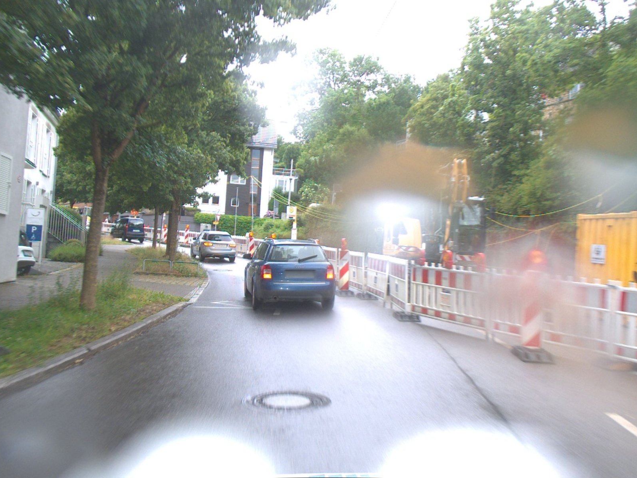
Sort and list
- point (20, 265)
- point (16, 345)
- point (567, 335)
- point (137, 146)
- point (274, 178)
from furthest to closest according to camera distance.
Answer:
point (274, 178), point (20, 265), point (137, 146), point (567, 335), point (16, 345)

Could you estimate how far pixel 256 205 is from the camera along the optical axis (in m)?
73.5

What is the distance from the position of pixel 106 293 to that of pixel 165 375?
6489mm

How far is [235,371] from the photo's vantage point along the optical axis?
24.1 ft

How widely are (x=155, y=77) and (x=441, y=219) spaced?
1184cm

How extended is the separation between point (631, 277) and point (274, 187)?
6439 cm

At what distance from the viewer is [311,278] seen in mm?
12406

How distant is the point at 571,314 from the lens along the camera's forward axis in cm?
1496

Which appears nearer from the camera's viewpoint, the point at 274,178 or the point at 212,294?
the point at 212,294

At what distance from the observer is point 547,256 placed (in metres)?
22.9

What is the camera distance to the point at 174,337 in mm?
9857

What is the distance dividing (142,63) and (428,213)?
508 inches

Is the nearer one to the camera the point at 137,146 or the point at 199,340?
the point at 199,340

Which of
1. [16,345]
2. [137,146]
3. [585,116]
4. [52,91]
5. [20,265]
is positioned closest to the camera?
[16,345]

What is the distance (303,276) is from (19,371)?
6290 millimetres

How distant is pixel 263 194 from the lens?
73.5m

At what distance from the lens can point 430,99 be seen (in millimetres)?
32914

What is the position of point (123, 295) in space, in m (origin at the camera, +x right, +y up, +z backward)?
(-3.68, -1.01, -12.20)

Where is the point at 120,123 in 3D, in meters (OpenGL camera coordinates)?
(-3.02, 1.68, -9.84)

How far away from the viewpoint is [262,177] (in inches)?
2895

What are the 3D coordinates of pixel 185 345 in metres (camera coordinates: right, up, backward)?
(-1.87, -1.44, -9.08)

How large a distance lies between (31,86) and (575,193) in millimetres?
18942

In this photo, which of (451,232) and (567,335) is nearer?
(567,335)
